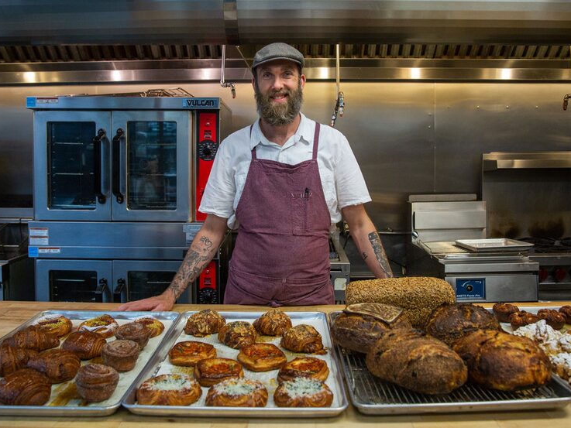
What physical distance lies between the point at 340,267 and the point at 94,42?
7.03ft

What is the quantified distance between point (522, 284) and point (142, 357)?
2950mm

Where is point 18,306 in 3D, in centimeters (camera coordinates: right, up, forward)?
(-119, -41, 208)

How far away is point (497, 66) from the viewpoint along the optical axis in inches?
176

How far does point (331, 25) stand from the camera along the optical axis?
1.85m

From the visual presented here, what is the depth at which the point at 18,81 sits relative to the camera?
458cm

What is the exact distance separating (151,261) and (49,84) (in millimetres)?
2285

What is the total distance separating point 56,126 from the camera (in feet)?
12.5

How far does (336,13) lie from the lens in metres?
1.83

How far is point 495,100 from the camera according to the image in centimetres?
457

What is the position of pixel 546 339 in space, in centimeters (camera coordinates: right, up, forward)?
(81, -39, 145)

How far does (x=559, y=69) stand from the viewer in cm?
447

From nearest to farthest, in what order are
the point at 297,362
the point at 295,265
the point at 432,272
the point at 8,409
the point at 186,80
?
the point at 8,409, the point at 297,362, the point at 295,265, the point at 432,272, the point at 186,80

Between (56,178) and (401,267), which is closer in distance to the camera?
(56,178)

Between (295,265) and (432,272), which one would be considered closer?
(295,265)

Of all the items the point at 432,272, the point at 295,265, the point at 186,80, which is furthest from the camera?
the point at 186,80

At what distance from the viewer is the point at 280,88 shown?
238 centimetres

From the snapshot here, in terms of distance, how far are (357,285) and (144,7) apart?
1.32m

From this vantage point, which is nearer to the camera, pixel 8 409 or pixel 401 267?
pixel 8 409

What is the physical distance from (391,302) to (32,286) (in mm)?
3566

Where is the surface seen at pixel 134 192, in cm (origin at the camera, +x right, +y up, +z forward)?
(-122, 18, 377)

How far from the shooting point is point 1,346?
1.43 metres

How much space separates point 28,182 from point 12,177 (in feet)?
0.54
